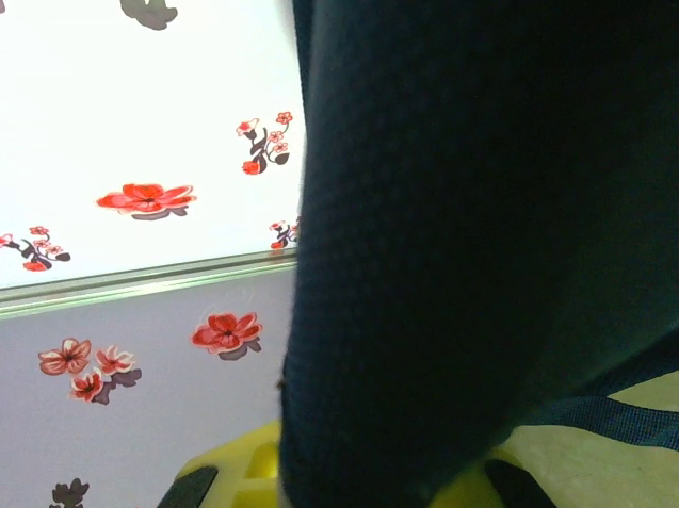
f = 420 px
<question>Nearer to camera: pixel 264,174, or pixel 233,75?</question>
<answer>Pixel 233,75.</answer>
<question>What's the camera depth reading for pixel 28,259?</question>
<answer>580 mm.</answer>
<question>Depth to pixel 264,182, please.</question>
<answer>590 mm.</answer>
